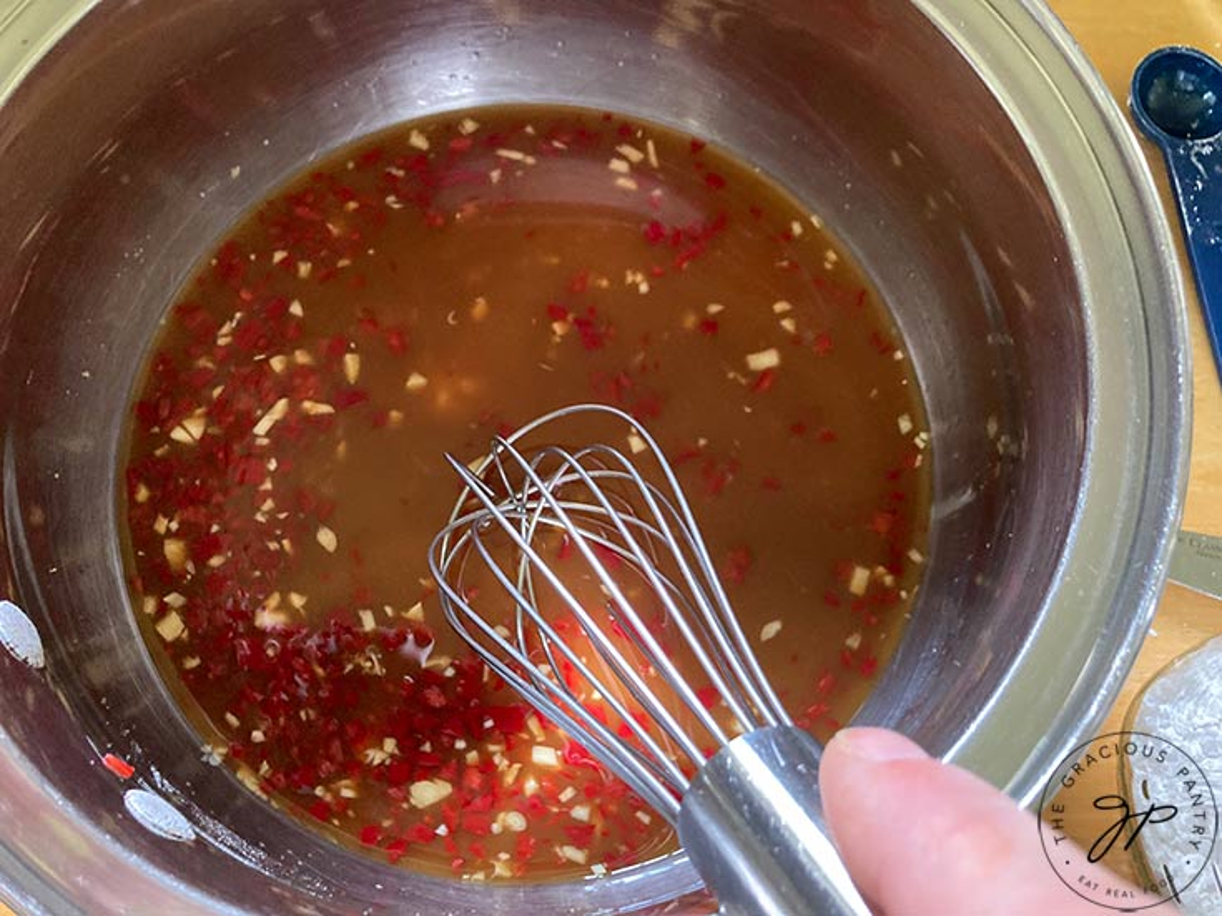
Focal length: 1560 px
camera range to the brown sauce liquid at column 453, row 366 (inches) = 13
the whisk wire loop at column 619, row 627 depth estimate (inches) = 13
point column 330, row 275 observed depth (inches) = 13
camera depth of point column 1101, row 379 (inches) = 10
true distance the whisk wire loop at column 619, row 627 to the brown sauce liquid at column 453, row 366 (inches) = 3
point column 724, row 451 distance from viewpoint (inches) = 13
